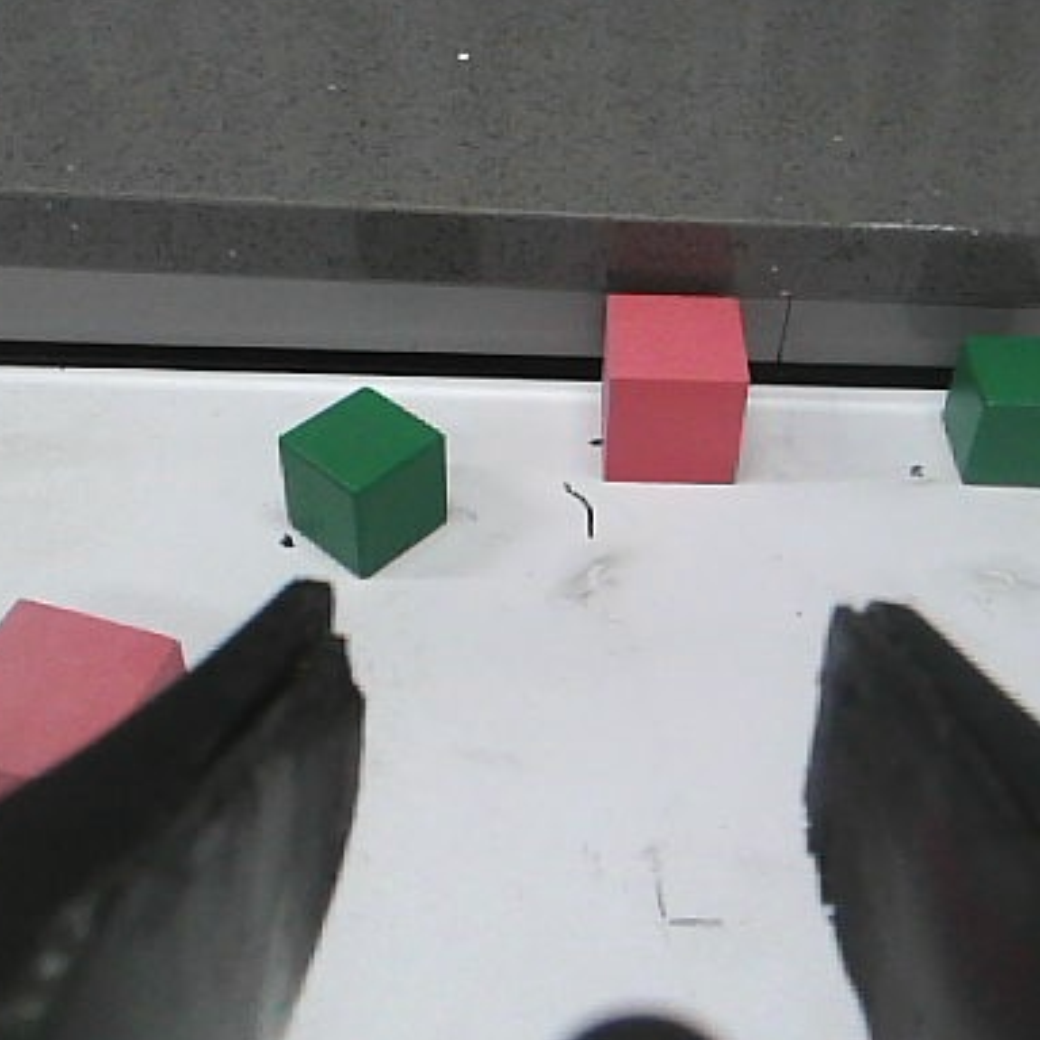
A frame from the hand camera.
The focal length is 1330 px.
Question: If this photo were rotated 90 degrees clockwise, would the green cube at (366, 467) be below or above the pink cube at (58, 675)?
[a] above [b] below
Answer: b

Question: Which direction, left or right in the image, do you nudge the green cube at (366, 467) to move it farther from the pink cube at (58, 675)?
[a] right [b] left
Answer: a

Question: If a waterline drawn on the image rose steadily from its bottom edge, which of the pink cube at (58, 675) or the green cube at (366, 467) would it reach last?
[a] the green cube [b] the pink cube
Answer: a

